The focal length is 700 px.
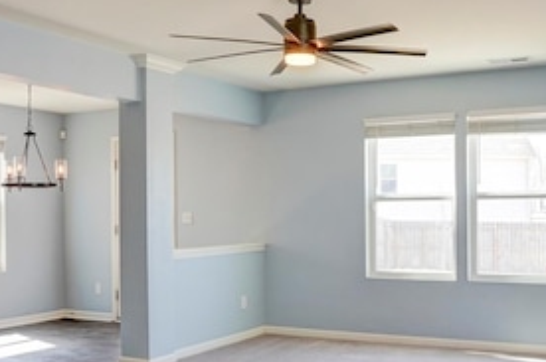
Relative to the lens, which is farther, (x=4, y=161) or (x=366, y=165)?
(x=4, y=161)

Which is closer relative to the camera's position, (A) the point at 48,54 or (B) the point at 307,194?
(A) the point at 48,54

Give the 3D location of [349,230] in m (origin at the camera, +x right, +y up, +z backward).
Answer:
(0.74, -0.48, -6.71)

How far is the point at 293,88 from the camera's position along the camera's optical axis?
705cm

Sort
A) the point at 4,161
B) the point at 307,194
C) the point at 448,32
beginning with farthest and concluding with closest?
1. the point at 4,161
2. the point at 307,194
3. the point at 448,32

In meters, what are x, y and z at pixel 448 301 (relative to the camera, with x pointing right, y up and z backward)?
(1.59, -1.10, -6.14)

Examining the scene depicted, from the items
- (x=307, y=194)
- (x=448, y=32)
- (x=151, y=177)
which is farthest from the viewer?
(x=307, y=194)

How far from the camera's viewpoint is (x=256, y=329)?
704 cm

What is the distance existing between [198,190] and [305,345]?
2.04 meters

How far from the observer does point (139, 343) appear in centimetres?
578

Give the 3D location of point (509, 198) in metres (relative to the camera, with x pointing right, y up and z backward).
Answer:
(2.08, -0.15, -5.91)

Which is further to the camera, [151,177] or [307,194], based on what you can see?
[307,194]

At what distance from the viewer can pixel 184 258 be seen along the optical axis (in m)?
6.26

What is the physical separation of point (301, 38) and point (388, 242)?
320 centimetres

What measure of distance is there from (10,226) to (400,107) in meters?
4.54

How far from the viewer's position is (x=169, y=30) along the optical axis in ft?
16.4

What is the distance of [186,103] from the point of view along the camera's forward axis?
6283 millimetres

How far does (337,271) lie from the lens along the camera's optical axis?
676 centimetres

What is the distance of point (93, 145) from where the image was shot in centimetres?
850

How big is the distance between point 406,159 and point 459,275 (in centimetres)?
121

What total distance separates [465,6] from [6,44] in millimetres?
2916

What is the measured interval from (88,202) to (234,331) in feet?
9.03

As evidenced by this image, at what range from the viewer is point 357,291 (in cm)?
663
